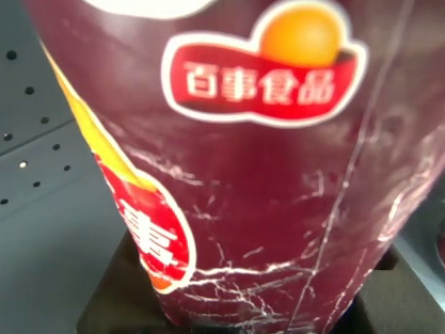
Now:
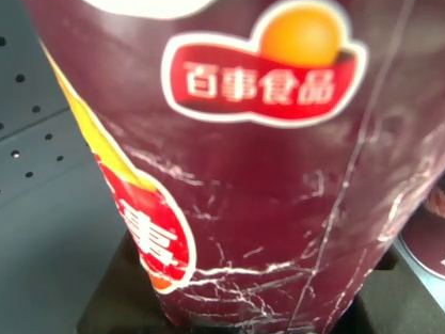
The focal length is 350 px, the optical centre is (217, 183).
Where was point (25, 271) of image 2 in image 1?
[31, 281]
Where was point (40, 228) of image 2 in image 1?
[46, 238]
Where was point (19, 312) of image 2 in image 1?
[26, 322]
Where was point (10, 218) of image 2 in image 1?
[17, 227]
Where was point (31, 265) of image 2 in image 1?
[38, 275]
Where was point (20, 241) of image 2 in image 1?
[27, 251]
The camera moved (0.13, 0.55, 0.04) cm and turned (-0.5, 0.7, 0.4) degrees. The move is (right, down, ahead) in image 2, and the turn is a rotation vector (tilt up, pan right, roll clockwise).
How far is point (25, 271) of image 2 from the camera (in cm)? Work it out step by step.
Match in image 1: (31, 281)
Lens distortion: small
Without the rotation = (31, 281) rotated by (0.5, -0.7, -0.4) degrees = (27, 280)
Shift in y = 280 - 271 = 9 px, too small to triangulate
Depth ≈ 22.5 cm
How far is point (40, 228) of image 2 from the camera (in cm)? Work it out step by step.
Match in image 1: (46, 238)
Lens distortion: small
Without the rotation = (46, 238) rotated by (0.5, -0.7, -0.4) degrees = (41, 236)
Shift in y = 236 - 228 = 8 px, too small to triangulate
Depth ≈ 24.3 cm
